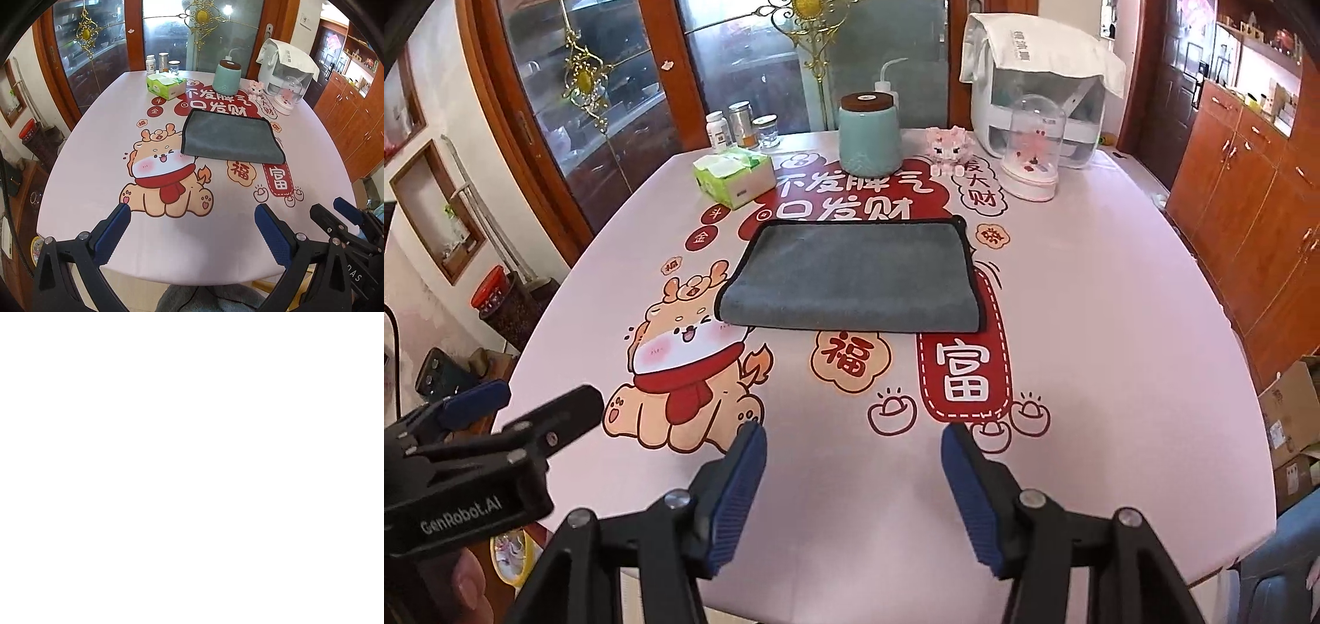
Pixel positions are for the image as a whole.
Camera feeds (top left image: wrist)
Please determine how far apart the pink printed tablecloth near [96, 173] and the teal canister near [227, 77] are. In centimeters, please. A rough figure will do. ~55 centimeters
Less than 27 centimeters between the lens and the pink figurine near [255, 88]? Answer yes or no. no
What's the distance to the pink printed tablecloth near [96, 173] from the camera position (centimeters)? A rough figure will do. Depth: 33 centimeters.
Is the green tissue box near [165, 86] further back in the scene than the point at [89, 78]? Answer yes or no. no
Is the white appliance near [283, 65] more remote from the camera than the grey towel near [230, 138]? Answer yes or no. yes
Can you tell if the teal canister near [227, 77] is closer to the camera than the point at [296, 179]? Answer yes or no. no
